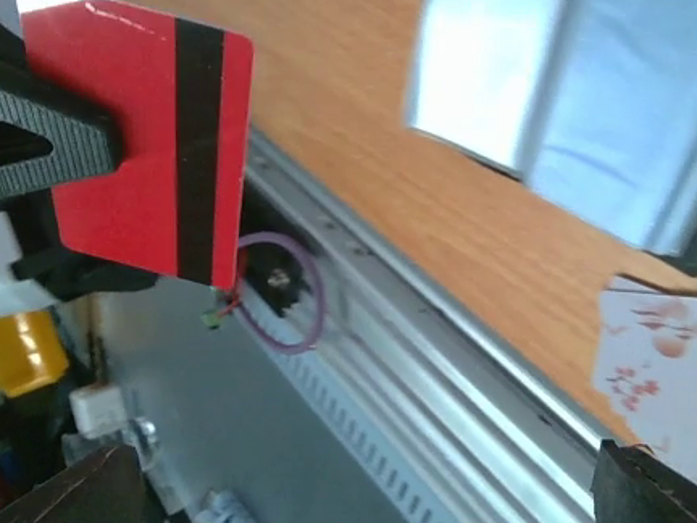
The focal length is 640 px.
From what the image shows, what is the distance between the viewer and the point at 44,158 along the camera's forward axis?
0.524ft

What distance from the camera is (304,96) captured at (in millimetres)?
389

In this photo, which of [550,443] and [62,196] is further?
[550,443]

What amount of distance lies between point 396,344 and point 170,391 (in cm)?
42.0

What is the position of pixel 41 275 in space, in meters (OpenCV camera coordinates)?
(-0.183, 0.008, 0.382)

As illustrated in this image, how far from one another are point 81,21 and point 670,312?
0.700 feet

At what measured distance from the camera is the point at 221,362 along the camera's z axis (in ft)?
1.910

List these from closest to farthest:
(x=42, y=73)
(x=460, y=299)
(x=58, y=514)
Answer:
(x=58, y=514)
(x=42, y=73)
(x=460, y=299)

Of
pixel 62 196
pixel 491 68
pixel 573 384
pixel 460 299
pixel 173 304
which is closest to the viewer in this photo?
pixel 62 196

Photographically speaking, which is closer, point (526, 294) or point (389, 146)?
point (526, 294)

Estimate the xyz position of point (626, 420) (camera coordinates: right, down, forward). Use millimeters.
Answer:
(115, 66, 259)

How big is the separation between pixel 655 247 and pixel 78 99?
0.193 metres

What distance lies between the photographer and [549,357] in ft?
0.948

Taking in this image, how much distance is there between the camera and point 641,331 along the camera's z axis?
0.244 m

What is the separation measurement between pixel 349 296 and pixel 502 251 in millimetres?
129

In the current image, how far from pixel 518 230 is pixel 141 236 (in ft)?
0.558

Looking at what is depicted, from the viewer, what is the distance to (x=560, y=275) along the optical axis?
0.894 ft

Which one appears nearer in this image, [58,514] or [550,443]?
[58,514]

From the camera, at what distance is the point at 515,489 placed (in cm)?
32.4

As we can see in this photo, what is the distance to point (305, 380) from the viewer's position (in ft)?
1.520

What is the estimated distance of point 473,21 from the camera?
0.255 meters

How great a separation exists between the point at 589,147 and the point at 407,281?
0.517 feet

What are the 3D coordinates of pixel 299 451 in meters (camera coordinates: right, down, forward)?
(-0.038, 0.149, 0.501)
